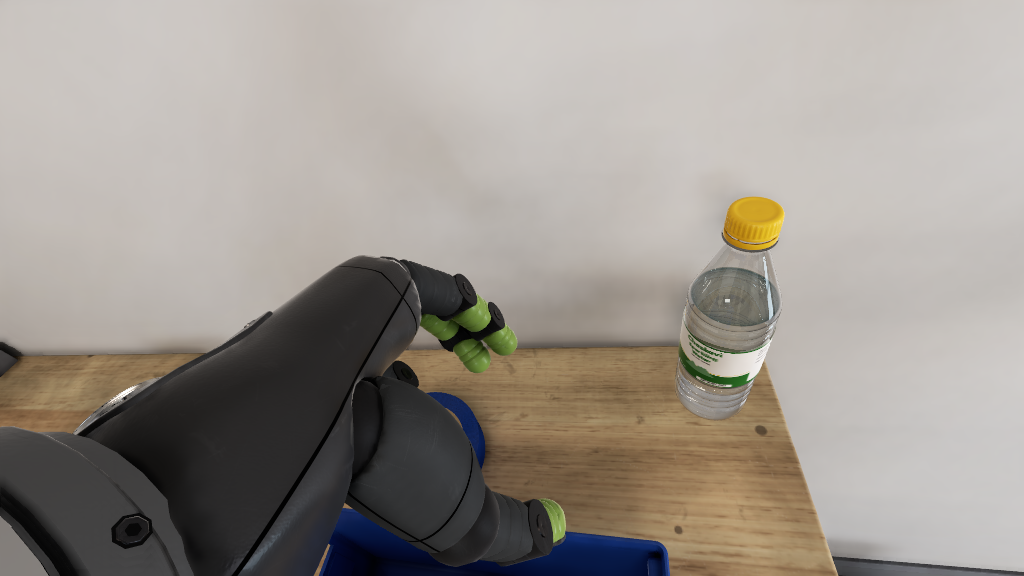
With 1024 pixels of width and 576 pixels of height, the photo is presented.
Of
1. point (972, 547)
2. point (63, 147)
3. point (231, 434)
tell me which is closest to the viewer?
point (231, 434)

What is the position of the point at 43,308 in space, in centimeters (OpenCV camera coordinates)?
(-62.1, 2.7, 56.2)

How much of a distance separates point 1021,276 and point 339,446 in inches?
20.32

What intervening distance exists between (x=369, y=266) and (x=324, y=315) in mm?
30

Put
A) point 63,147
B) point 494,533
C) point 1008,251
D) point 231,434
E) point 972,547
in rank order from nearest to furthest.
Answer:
point 231,434 < point 494,533 < point 1008,251 < point 63,147 < point 972,547

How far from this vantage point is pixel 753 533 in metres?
0.33

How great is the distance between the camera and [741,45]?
0.25m

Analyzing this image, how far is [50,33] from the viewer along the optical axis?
0.957 ft

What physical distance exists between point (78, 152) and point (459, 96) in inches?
13.58

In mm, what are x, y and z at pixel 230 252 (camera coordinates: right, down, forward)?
(-289, -36, 435)

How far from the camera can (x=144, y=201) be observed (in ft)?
1.30

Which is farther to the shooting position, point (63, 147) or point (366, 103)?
point (63, 147)

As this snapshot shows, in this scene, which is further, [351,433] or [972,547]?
[972,547]

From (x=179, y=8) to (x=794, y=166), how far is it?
42.1 cm

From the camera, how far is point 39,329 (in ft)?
1.99

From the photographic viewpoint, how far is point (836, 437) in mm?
560

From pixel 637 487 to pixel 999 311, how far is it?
352mm

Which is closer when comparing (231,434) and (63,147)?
(231,434)

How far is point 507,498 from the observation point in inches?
5.23

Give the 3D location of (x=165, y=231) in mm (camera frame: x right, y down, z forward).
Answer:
(-346, -56, 424)

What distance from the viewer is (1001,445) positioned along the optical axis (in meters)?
0.53

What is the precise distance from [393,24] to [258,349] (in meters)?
0.25

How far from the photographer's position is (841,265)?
355 mm
